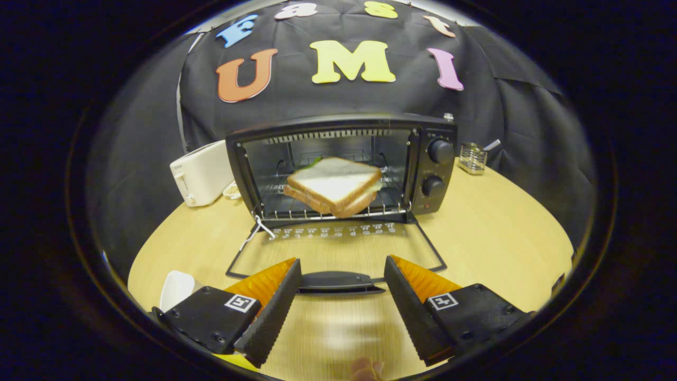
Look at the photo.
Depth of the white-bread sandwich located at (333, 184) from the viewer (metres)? 0.227 m
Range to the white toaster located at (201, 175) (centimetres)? 32.9 cm
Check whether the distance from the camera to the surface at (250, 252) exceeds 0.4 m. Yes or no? No
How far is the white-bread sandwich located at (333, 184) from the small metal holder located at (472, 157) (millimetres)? 494 mm
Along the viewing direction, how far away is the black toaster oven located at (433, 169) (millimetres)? 228 mm
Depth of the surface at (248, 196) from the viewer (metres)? 0.243 m
